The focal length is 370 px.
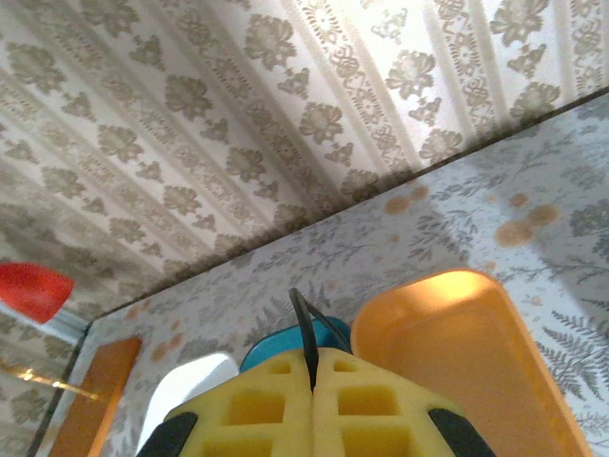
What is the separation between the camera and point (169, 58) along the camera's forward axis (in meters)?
0.482

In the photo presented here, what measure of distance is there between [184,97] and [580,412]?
1.877ft

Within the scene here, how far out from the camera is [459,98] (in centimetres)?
52.9

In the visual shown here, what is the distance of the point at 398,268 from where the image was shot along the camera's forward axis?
0.515 metres

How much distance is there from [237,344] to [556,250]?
0.456 m

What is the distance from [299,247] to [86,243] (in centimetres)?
42.4

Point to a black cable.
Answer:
(304, 328)

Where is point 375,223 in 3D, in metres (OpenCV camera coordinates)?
(0.108, -0.008, 0.590)

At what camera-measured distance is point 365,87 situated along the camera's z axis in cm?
51.5

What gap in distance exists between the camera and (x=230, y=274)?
2.322 feet

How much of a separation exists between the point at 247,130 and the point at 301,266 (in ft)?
0.762

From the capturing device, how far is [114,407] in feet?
2.103

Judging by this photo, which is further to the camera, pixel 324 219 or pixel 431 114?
pixel 324 219

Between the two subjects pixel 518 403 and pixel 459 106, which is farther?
pixel 459 106

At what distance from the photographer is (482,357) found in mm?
384

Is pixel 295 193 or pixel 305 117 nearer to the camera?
pixel 305 117

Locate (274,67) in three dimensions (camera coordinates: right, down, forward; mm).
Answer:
(-44, -215, 494)

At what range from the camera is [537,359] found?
305 millimetres
